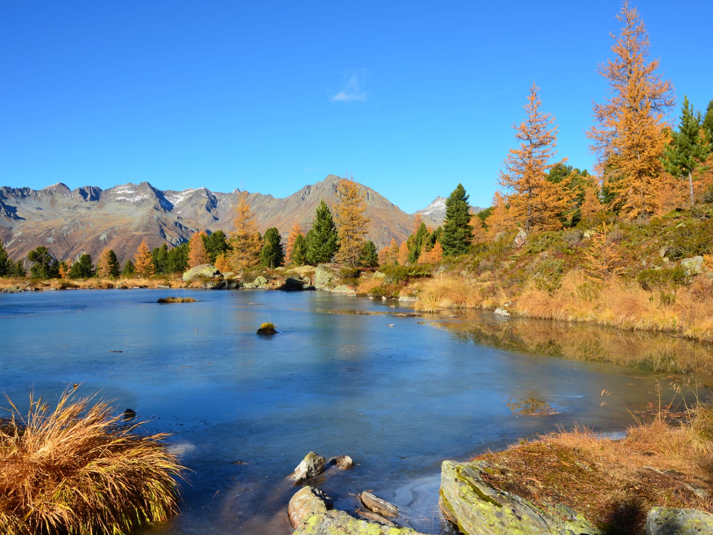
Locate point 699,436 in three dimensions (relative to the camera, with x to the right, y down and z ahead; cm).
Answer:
(406, 200, 549)

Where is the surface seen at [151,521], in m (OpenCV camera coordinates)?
(-1.98, 2.46, 4.49)

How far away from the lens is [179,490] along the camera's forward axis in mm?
5082

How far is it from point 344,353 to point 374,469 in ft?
27.3

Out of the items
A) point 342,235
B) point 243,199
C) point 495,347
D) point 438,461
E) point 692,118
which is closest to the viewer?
point 438,461

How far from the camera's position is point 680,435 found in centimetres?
557

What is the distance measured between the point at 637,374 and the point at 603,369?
0.77 meters

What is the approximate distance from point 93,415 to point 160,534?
4.88ft

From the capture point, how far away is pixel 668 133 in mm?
34243

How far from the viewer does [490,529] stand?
376 centimetres

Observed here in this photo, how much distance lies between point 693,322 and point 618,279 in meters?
5.27

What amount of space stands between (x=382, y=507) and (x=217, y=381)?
6.77 m

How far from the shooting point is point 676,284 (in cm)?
1773

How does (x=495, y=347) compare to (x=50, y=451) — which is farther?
(x=495, y=347)

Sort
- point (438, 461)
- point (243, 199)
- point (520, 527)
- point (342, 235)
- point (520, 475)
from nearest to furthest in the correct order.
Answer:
1. point (520, 527)
2. point (520, 475)
3. point (438, 461)
4. point (342, 235)
5. point (243, 199)

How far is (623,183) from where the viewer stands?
28.9m

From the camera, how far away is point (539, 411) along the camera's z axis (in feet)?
26.3

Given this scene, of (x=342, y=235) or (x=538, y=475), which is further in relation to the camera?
(x=342, y=235)

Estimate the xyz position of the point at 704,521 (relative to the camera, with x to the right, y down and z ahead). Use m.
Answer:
(2.57, 1.88, 3.43)

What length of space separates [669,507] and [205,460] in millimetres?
5026

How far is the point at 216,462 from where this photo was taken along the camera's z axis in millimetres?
5922

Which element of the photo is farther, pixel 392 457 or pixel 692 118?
pixel 692 118

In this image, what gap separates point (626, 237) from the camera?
2370cm
